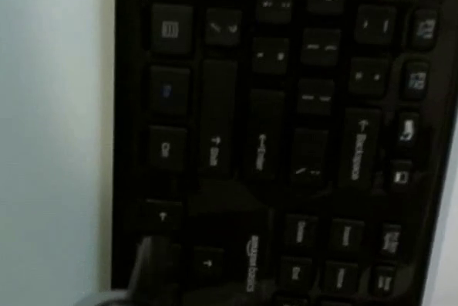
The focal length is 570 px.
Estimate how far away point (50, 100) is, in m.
0.25
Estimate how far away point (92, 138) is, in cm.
25.0
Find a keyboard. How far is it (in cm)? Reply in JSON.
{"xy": [297, 22], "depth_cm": 21.3}
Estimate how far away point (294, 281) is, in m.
0.24
